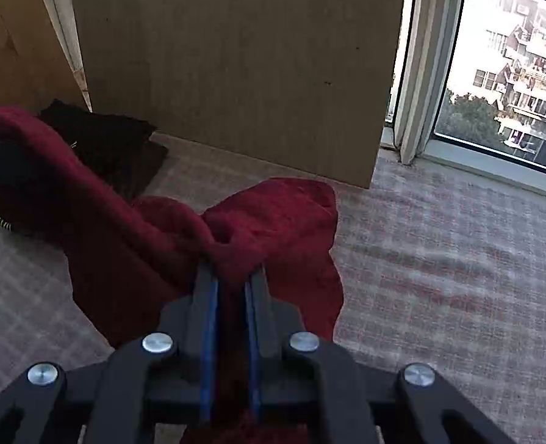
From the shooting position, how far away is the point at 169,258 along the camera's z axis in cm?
11.2

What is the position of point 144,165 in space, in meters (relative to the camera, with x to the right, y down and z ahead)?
(-0.189, -0.081, 0.530)

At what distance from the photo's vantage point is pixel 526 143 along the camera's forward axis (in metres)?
0.514

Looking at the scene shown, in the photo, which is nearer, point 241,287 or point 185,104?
point 241,287

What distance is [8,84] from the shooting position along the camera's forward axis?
50.6 centimetres

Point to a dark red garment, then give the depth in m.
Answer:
(120,229), 0.111 m

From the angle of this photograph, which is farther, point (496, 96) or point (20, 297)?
point (496, 96)

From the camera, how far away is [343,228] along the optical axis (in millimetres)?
489

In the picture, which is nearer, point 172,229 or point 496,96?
point 172,229

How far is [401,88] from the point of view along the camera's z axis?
536mm

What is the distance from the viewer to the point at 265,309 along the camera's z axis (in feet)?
0.299

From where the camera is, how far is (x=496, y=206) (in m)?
0.513

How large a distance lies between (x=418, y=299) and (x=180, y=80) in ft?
1.502

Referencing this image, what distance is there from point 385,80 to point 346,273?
0.236 metres

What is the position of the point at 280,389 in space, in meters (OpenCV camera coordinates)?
(0.002, 0.035, 0.073)

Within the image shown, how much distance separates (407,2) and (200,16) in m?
0.286

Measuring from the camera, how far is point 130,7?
1.580ft

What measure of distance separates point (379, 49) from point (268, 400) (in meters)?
0.424
